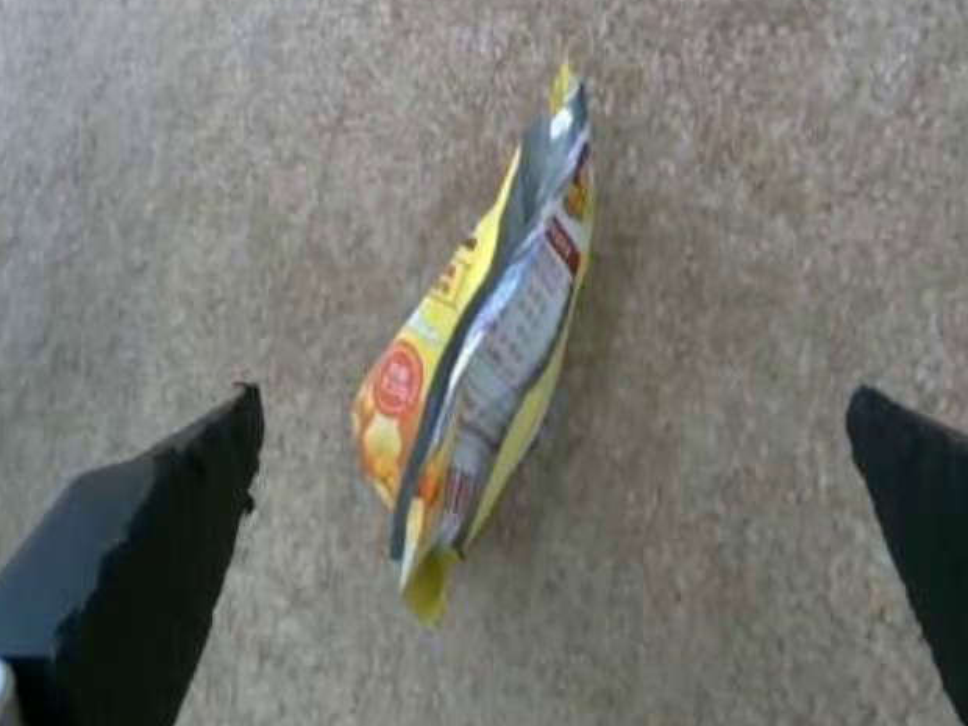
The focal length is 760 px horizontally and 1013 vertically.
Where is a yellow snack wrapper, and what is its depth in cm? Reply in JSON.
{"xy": [478, 350], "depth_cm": 17.7}
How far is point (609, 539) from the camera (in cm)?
20.6
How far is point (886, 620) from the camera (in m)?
0.18
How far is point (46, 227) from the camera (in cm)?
31.8
